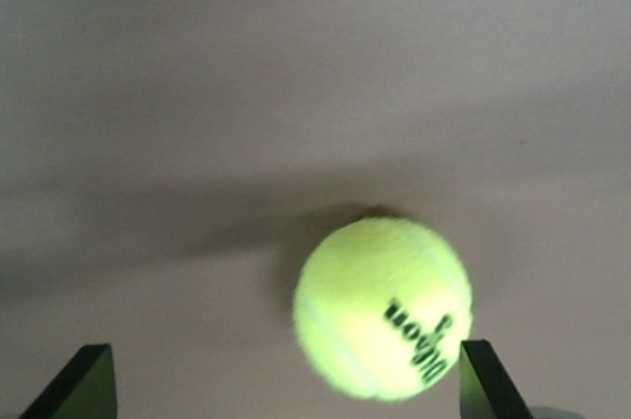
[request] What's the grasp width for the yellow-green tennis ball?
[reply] Roughly 0.065 m.
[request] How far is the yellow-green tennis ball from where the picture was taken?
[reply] Roughly 0.199 m.
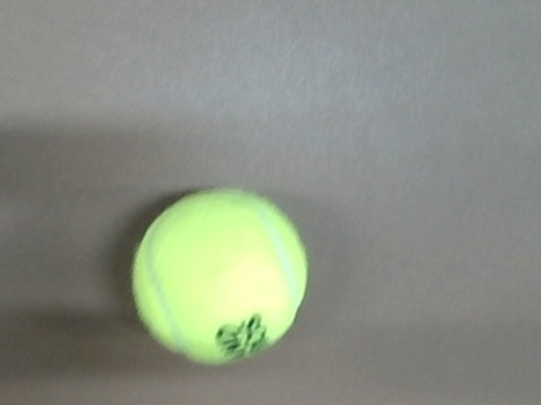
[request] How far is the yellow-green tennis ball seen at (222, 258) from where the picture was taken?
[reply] Roughly 0.225 m.
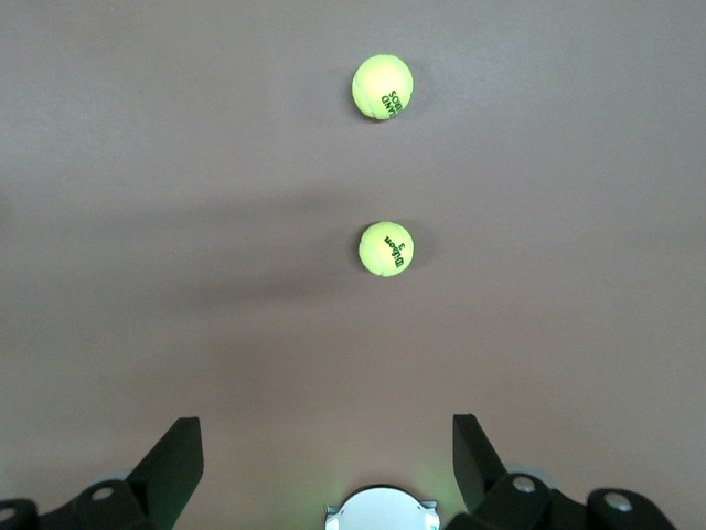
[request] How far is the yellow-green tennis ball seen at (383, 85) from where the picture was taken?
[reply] Roughly 0.456 m.
